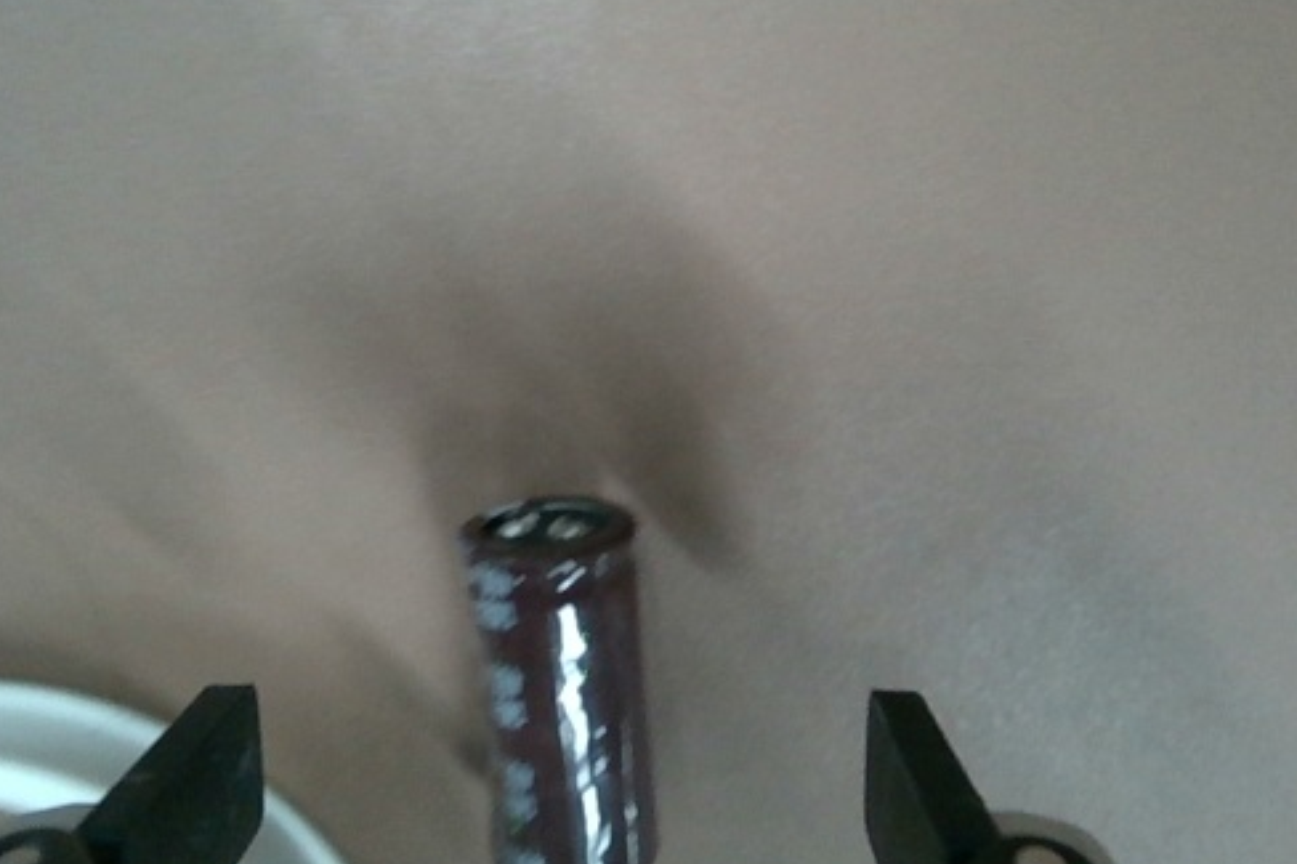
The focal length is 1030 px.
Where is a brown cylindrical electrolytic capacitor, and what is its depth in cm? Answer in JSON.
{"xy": [551, 570], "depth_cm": 15.8}
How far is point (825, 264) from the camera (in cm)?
17.8
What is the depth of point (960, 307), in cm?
18.0
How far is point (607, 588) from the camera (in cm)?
16.2
